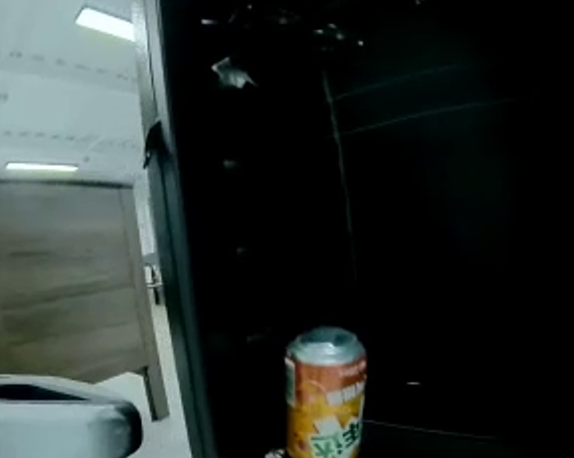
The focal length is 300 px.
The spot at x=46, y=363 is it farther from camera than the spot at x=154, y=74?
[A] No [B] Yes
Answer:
[B] Yes
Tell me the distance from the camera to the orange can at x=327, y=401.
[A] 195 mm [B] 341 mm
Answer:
[A] 195 mm
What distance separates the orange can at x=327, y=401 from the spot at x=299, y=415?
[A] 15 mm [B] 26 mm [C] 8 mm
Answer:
[B] 26 mm
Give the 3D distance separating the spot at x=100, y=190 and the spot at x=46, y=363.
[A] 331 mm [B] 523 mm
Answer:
[B] 523 mm
